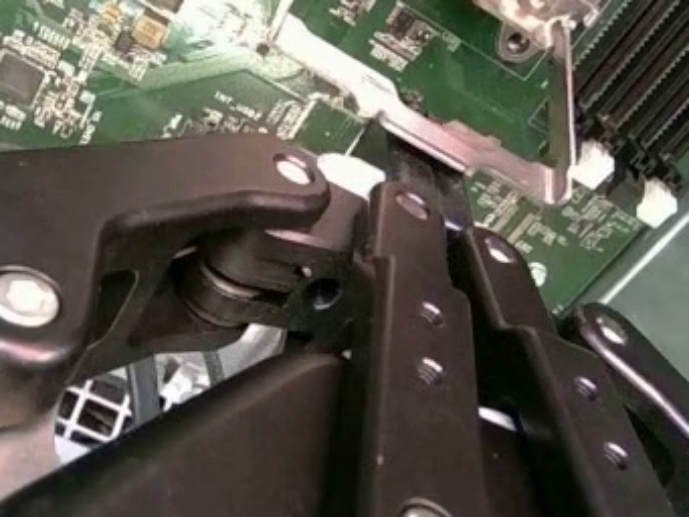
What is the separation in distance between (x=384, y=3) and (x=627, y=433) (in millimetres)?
125

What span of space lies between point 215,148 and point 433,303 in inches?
1.46

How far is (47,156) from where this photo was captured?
89 millimetres

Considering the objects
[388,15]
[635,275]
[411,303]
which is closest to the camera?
[411,303]

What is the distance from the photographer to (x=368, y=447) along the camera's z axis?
7.0 cm

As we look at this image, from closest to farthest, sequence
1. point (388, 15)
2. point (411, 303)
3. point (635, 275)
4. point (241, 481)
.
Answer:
point (241, 481) → point (411, 303) → point (388, 15) → point (635, 275)

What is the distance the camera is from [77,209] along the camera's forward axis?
0.276 ft

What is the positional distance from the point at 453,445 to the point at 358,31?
13.6 cm

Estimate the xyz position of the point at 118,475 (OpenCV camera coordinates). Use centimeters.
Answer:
(-1.8, 1.7, 6.4)

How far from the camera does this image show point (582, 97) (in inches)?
7.63

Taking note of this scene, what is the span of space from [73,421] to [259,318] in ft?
0.494

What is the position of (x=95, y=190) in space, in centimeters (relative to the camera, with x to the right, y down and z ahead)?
(-2.8, -0.8, 8.9)

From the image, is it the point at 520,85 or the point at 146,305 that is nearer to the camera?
the point at 146,305

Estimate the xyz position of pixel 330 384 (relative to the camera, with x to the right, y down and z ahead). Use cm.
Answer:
(-0.2, 1.3, 8.6)

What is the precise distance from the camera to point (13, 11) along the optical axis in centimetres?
18.8

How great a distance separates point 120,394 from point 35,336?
197 mm

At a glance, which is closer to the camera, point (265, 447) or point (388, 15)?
point (265, 447)

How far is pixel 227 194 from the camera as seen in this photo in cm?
10.1

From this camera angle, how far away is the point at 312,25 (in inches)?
7.46

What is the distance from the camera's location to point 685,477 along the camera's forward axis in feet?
0.351

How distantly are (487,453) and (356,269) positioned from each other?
1.17 inches

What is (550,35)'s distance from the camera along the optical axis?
0.616ft

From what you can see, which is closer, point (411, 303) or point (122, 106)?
point (411, 303)
